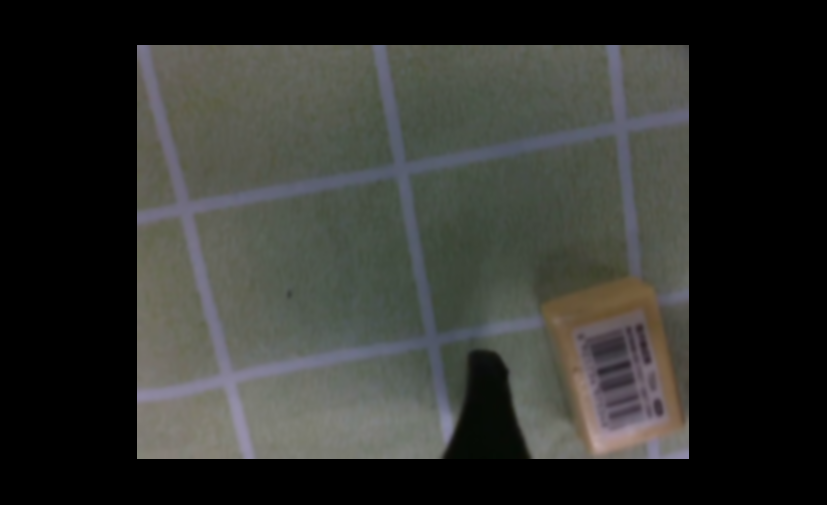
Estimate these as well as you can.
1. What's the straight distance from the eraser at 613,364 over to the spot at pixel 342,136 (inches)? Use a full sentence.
Measured in 3D, the distance from the eraser at 613,364 to the spot at pixel 342,136 is 3.6 inches.
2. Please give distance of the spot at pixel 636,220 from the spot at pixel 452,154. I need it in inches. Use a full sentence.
The segment joining the spot at pixel 636,220 and the spot at pixel 452,154 has a length of 2.1 inches.
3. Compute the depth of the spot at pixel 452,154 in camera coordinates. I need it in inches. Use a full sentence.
The depth at the spot at pixel 452,154 is 5.4 inches.
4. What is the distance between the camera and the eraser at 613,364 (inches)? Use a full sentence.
The distance from the camera to the eraser at 613,364 comes out to 5.3 inches.
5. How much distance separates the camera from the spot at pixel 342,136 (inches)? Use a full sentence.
The spot at pixel 342,136 sits 5.4 inches from the camera.
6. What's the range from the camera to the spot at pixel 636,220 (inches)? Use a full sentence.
The distance from the camera to the spot at pixel 636,220 is 5.6 inches.
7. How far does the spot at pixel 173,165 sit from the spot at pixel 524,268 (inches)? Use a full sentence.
The vector from the spot at pixel 524,268 to the spot at pixel 173,165 has a length of 3.9 inches.
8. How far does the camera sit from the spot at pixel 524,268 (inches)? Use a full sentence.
The spot at pixel 524,268 lies at roughly 5.7 inches from the camera.
